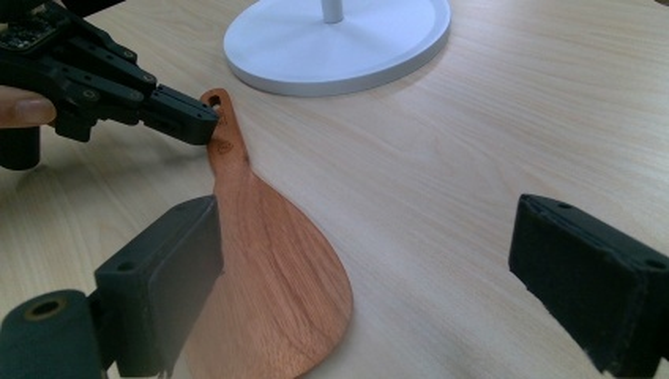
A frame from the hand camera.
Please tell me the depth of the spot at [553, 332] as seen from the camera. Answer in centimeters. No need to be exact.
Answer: The camera is 13 centimeters from the spot at [553, 332].
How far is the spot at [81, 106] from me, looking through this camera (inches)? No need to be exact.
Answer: The depth is 7 inches.
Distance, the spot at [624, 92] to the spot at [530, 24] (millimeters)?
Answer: It's about 101 millimeters.
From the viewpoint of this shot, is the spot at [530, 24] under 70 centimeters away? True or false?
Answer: true
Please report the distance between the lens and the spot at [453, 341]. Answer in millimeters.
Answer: It's about 135 millimeters away.
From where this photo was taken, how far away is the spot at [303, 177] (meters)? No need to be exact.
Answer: Approximately 0.20 meters.
